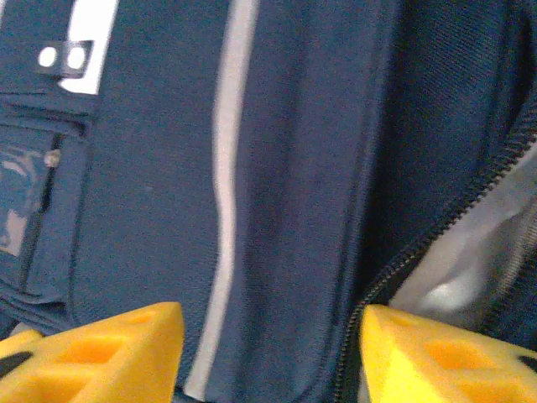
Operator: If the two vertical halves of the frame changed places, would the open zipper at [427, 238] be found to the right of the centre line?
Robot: no
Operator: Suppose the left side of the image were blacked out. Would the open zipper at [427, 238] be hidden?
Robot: no
